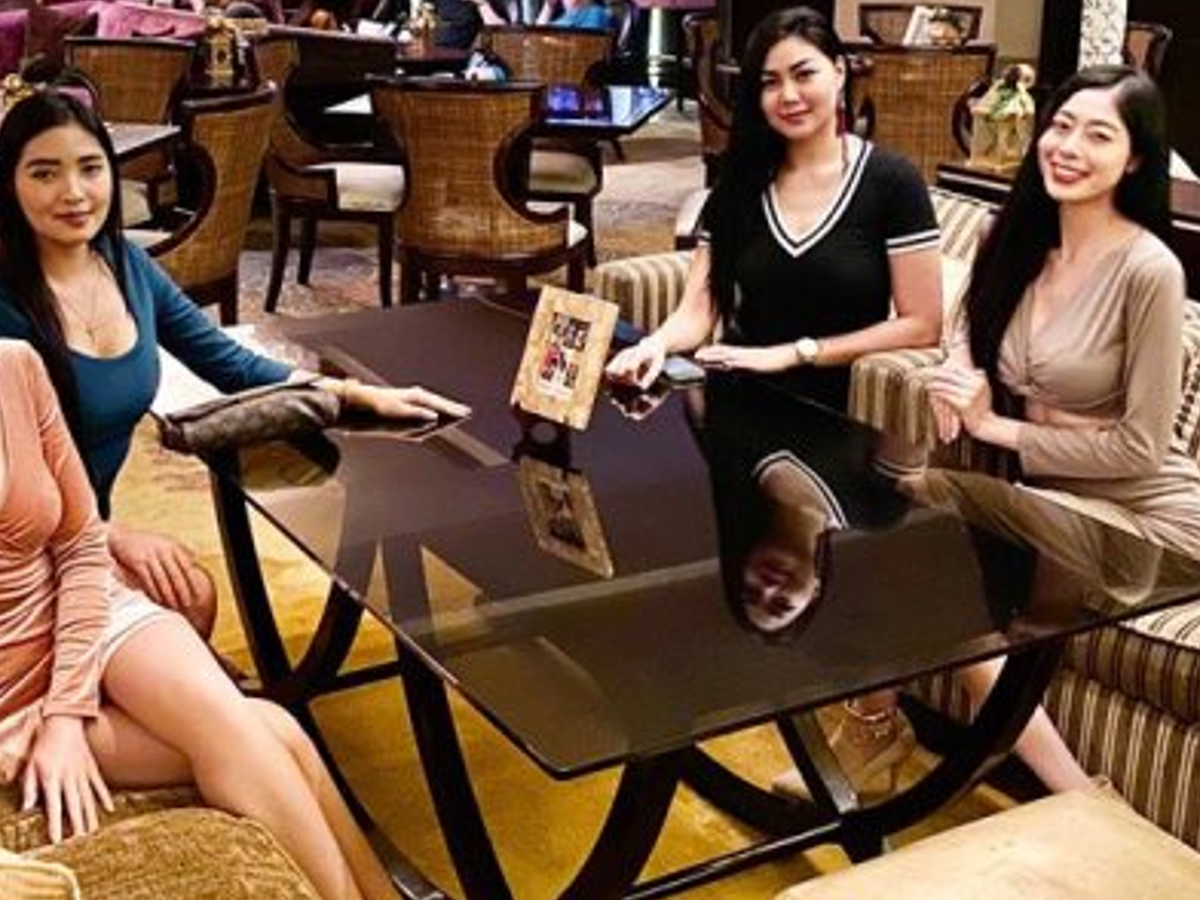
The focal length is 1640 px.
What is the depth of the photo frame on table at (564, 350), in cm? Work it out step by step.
Edges: (583, 293), (547, 423)
True span ≈ 21.3 cm
Span in pixels = sqrt((583 - 547)^2 + (423 - 293)^2) = 135 px
Depth = focal length * true span / span in pixels = 1640 * 21.3 / 135 = 258.8 cm
